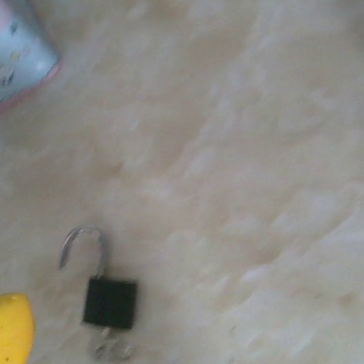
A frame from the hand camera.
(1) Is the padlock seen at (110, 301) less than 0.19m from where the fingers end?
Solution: Yes
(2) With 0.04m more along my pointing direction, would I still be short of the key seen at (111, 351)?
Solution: Yes
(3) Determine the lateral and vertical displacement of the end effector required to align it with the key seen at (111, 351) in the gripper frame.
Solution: 0.061m left, 0.121m down
